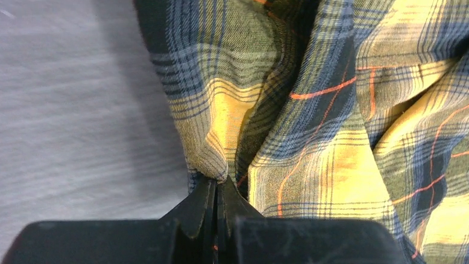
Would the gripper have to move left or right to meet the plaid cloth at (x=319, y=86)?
Should be right.
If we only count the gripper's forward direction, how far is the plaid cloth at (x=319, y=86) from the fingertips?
About 1.7 cm, forward only.
